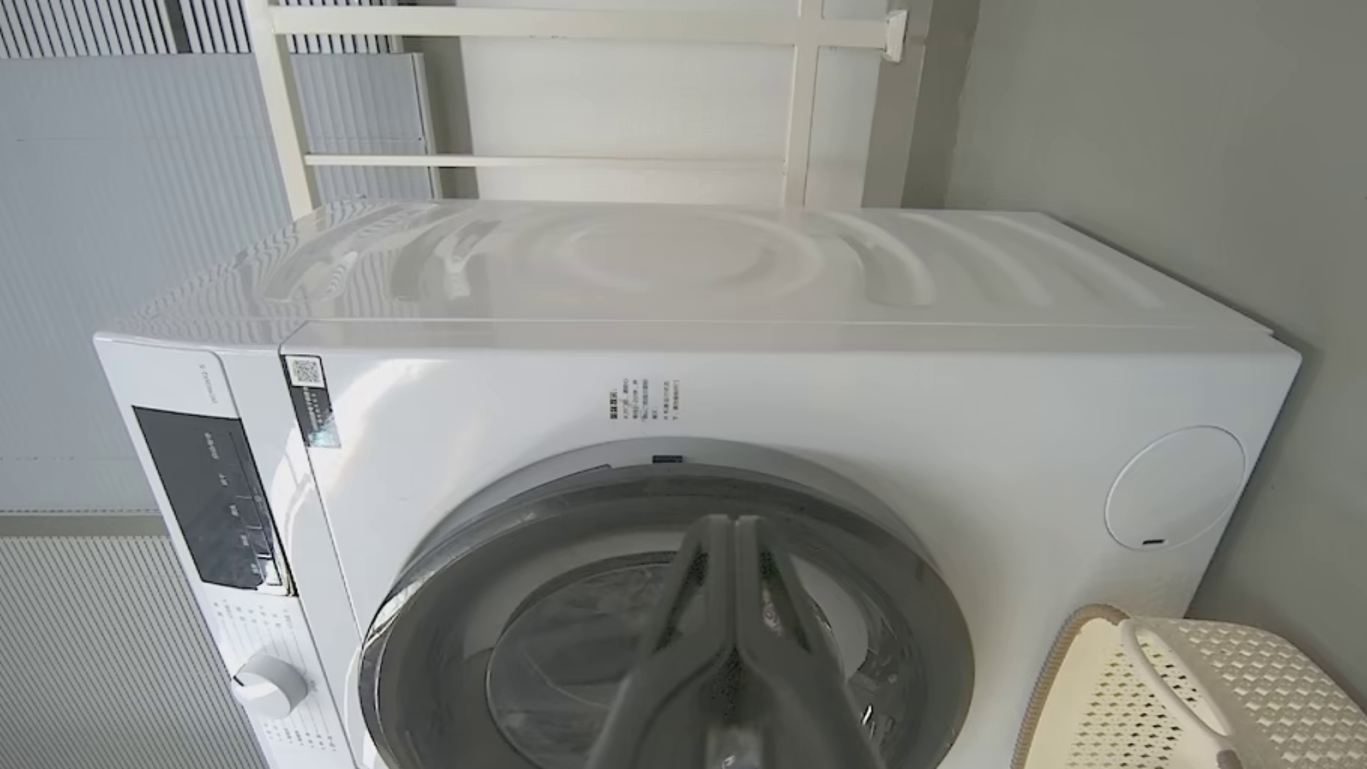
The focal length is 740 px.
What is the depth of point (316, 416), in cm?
46.2
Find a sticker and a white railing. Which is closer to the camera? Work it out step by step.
Sticker: at (301, 364), depth: about 44.6 cm
White railing: at (808, 30), depth: about 105.9 cm
Compare the depths: 44.6 < 105.9
Closer: sticker
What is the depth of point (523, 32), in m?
1.05
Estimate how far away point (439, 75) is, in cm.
110.5
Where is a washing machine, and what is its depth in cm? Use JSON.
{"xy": [467, 386], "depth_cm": 45.5}
